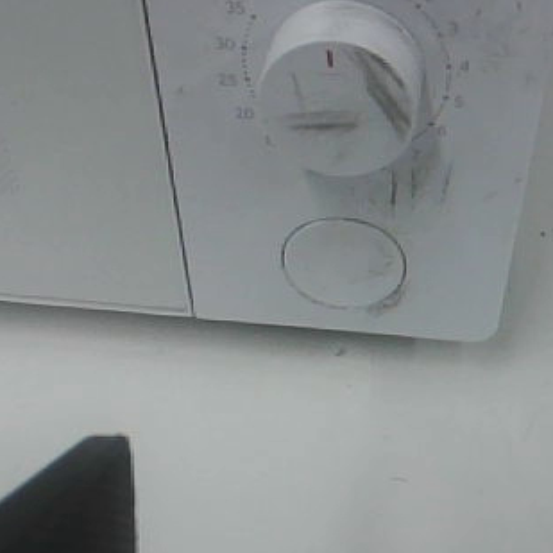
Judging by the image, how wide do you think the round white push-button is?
about 0.035 m
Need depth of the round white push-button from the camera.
about 0.255 m
